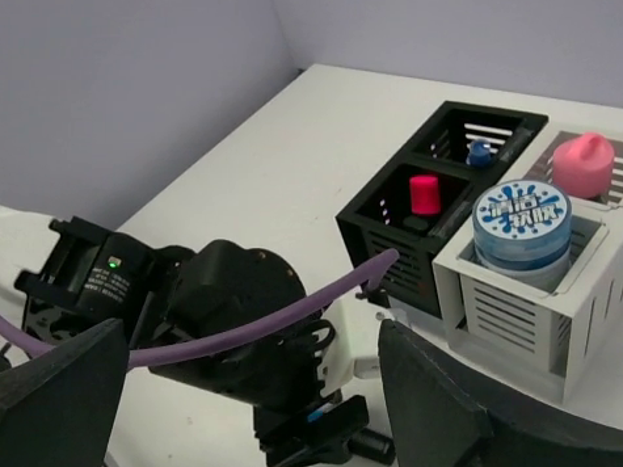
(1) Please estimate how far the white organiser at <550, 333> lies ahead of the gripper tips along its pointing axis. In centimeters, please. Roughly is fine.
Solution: 12 centimetres
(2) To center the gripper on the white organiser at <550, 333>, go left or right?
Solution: right
